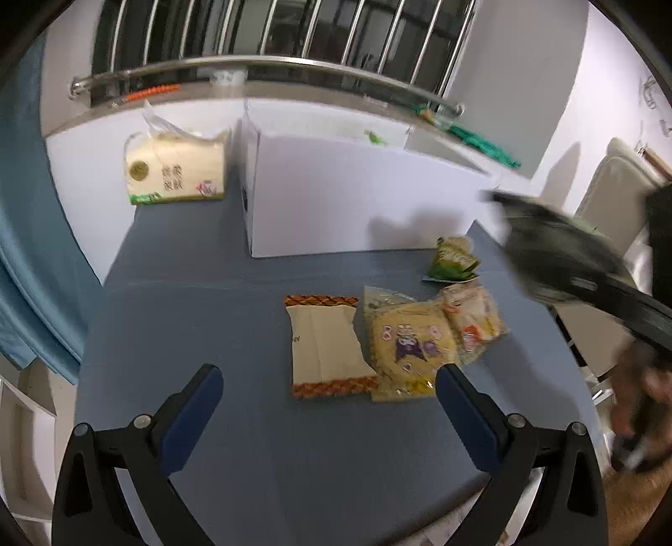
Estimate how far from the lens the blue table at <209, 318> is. 7.1in
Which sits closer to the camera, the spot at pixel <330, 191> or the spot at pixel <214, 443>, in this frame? the spot at pixel <214, 443>
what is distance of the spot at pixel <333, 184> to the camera 7.9in
